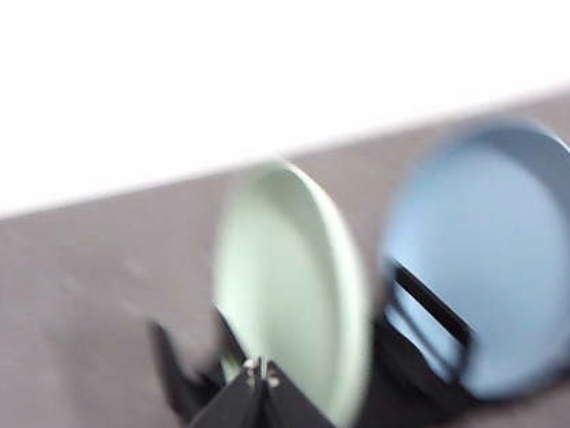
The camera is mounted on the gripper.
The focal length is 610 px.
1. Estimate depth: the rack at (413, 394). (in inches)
Around 18.5 inches.
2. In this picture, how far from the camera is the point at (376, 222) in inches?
Around 27.6 inches.
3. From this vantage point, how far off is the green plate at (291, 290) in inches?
Around 17.5 inches.
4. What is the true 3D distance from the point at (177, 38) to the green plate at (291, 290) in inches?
Around 17.5 inches.
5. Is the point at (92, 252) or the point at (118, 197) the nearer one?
The point at (92, 252).
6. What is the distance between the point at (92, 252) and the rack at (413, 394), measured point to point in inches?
Around 15.4 inches.
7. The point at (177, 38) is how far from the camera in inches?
Around 30.3 inches.
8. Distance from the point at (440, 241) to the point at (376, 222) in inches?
Around 6.9 inches.
